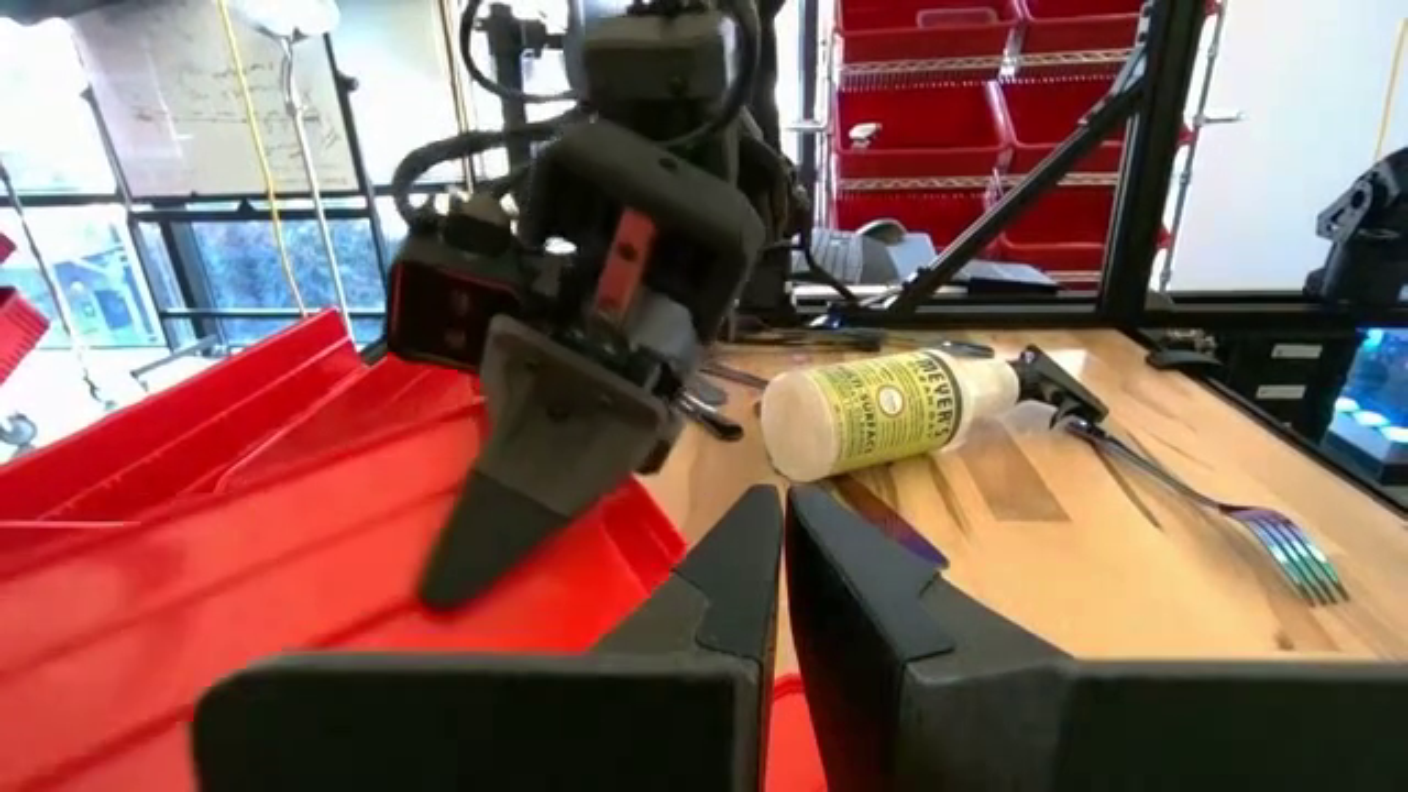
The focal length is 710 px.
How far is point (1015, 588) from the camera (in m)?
0.368
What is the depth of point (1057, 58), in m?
2.337
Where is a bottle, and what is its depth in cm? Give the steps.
Position in the image: (863, 414)
Opposite edges: (879, 359), (904, 457)
Apparent size = sqrt((904 - 879)**2 + (457 - 359)**2) = 101 px
Real size ~ 6.6 cm
Depth = focal length * real size / apparent size = 710 * 6.6 / 101 = 46.4 cm
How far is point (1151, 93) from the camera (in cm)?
64.5
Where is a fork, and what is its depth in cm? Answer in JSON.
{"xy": [1303, 562], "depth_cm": 36.0}
